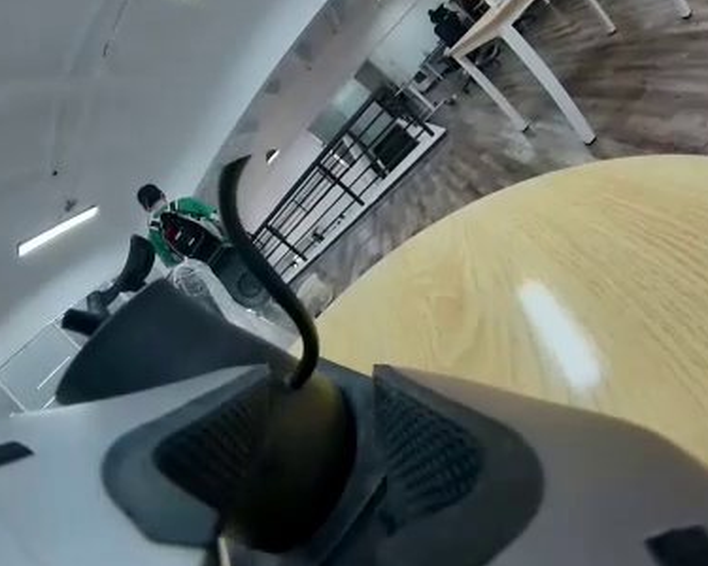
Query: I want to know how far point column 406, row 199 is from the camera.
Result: 2.85 m
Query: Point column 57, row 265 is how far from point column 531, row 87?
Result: 6.41 m
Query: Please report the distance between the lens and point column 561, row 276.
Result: 0.16 m
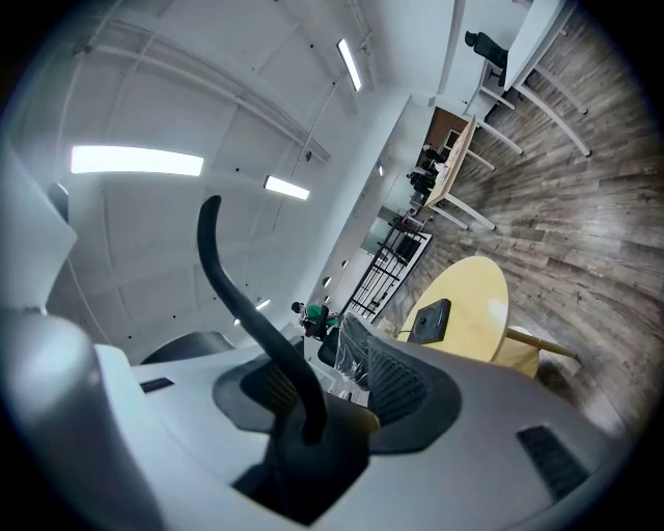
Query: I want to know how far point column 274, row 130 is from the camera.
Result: 2.30 m
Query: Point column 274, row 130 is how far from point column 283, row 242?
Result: 3.08 m
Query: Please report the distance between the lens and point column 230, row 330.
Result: 4.06 m
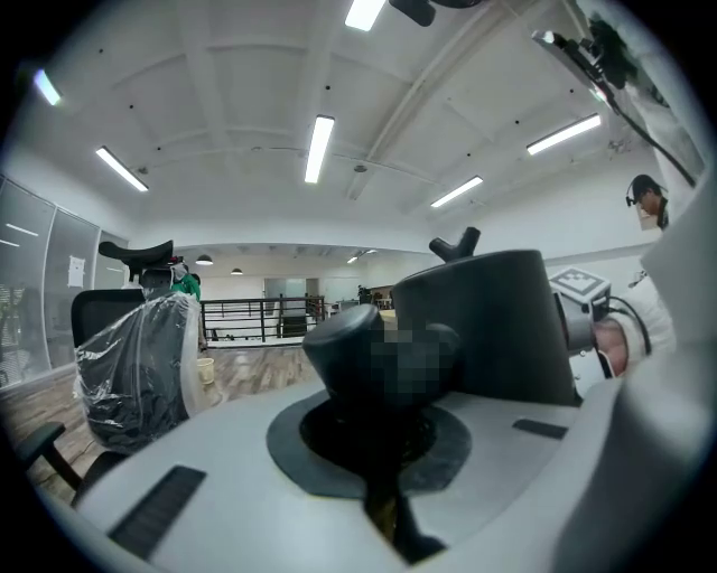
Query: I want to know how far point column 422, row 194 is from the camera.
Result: 3.74 m
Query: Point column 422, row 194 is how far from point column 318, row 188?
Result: 2.52 m
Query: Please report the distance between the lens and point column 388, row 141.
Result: 2.34 m
